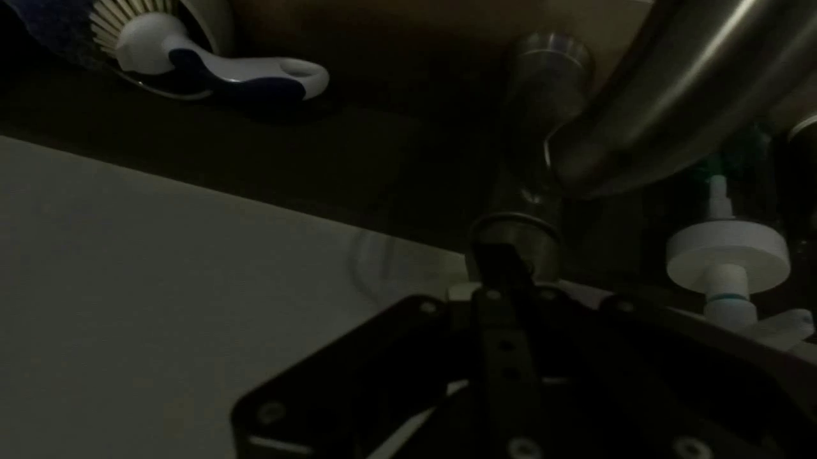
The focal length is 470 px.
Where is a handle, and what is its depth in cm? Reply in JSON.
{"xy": [284, 78], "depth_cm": 33.1}
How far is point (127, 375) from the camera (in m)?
0.316
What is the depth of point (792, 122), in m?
0.301
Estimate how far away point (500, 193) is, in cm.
24.2
